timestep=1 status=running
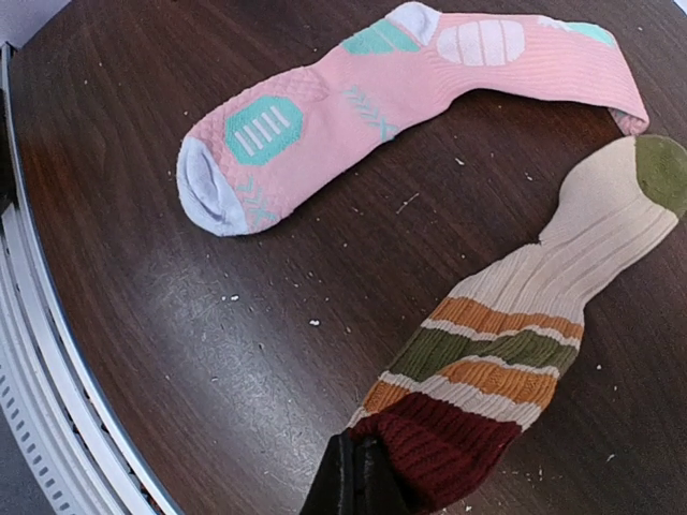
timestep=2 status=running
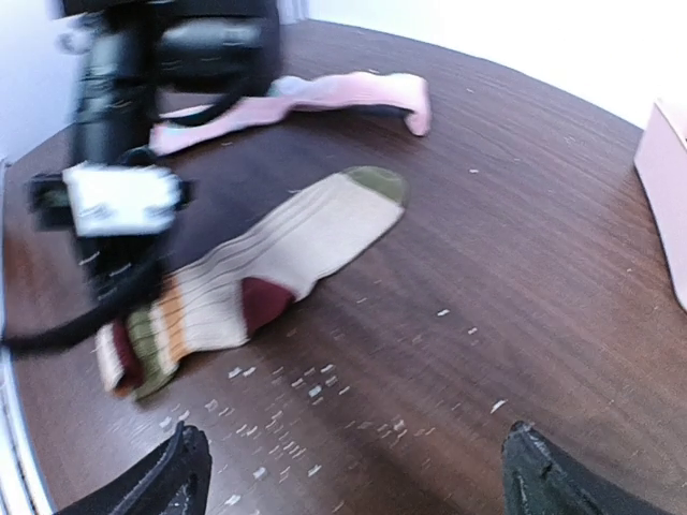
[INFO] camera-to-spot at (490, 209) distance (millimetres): 275
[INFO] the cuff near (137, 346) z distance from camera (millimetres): 203
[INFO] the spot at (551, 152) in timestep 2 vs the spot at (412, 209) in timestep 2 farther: spot at (551, 152) in timestep 2
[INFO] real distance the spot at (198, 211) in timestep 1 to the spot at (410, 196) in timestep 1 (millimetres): 126
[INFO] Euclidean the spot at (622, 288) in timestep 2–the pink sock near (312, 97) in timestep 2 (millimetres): 348
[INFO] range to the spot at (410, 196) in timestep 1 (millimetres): 214
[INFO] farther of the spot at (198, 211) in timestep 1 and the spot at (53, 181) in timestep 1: spot at (53, 181) in timestep 1
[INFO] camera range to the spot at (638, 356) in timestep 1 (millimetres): 185
